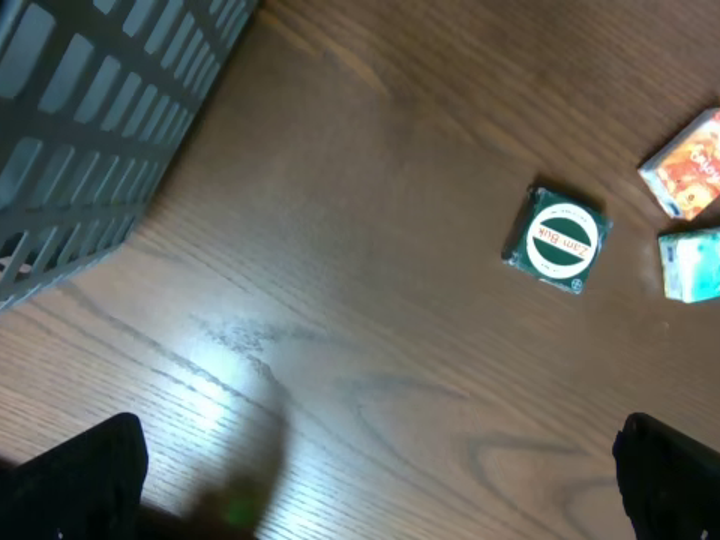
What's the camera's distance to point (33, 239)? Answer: 8.1in
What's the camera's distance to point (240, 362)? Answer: 15.1in
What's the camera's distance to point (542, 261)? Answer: 14.2in
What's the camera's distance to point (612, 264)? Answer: 15.3in
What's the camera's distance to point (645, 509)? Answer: 3.3in
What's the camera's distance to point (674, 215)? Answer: 14.6in
